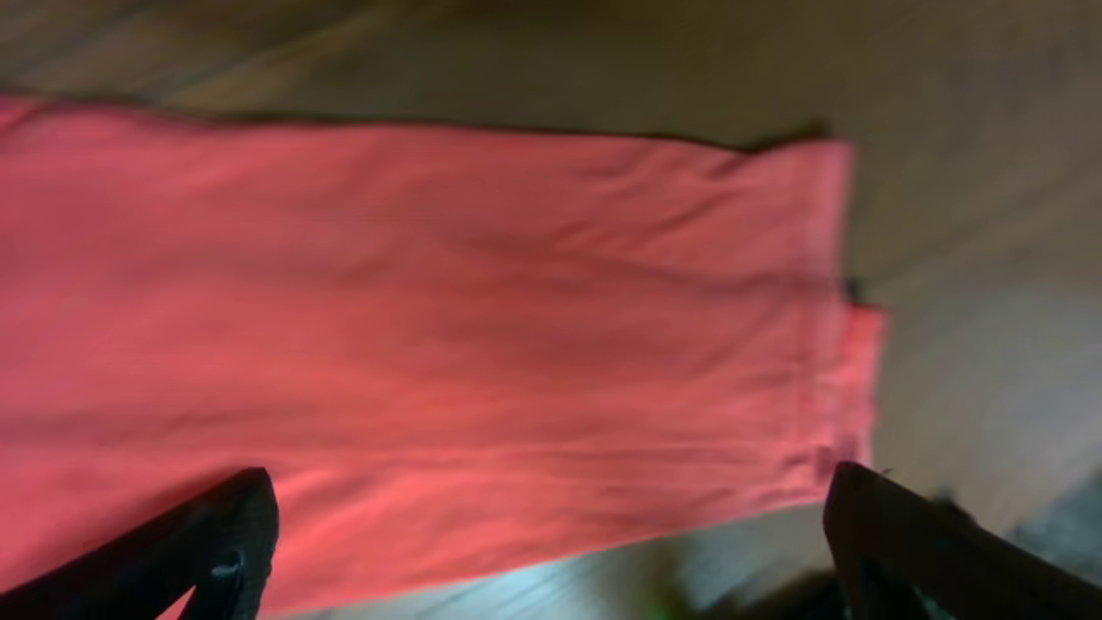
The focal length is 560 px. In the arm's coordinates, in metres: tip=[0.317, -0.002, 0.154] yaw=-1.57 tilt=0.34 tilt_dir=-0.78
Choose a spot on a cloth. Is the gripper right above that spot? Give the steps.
Cloth: at (519, 334)
Going straight down, the gripper lands at: (460, 316)
Gap right in the image ≈ 0.027 m
Gap up in the image ≈ -0.010 m
Image right, in the arm's axes = (cos(yaw), sin(yaw)) = (cos(-1.57), sin(-1.57)) = (0.001, -1.000)
Image up, in the arm's axes = (-sin(yaw), cos(yaw)) = (1.000, 0.001)
Move = gap right * image right + gap up * image up = 0.027 * (0.001, -1.000) + (-0.010) * (1.000, 0.001) = (-0.010, -0.027) m
New position = tip + move = (0.317, -0.002) + (-0.010, -0.027) = (0.307, -0.029) m
Distance to move = sqrt((-0.010)^2 + (-0.027)^2) = 0.029 m
Lined up (within 0.02 m)? 0.029 >= 0.02, so no
